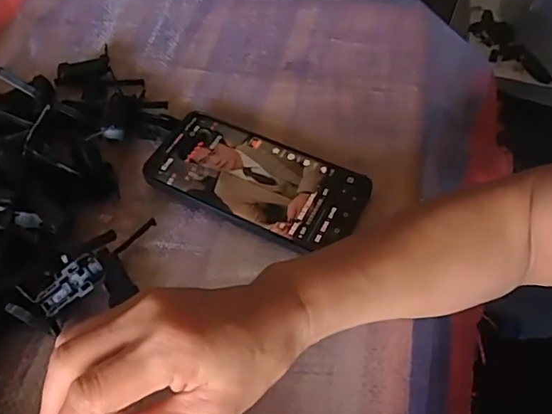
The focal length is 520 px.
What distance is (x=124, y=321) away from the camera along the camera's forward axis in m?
0.231

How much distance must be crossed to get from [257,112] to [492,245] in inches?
8.90

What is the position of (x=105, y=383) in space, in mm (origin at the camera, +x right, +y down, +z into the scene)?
(-69, 70, 212)

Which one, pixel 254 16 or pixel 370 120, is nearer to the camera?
pixel 370 120

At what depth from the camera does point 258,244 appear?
37.3 centimetres

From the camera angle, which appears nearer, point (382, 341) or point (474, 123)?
point (382, 341)

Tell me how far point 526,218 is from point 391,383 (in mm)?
126

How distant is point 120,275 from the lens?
357 millimetres

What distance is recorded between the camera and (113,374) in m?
0.213

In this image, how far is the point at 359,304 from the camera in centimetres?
28.9

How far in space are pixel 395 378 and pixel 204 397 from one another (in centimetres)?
13.3

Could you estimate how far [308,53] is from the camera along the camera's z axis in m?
0.504

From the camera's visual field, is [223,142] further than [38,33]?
No

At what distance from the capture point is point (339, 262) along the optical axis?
300 mm

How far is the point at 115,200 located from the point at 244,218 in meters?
0.102

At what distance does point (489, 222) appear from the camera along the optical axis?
1.056ft

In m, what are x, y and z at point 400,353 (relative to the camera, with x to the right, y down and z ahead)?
(0.075, 0.088, 0.324)

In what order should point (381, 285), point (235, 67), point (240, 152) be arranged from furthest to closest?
point (235, 67) > point (240, 152) > point (381, 285)

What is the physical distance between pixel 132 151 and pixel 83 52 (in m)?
0.150

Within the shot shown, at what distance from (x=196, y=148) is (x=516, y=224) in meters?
0.235

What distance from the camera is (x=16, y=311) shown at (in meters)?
0.324

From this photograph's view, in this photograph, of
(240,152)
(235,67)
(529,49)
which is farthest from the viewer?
(529,49)

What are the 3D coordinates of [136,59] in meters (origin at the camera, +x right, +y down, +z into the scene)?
(-0.136, -0.144, 0.499)
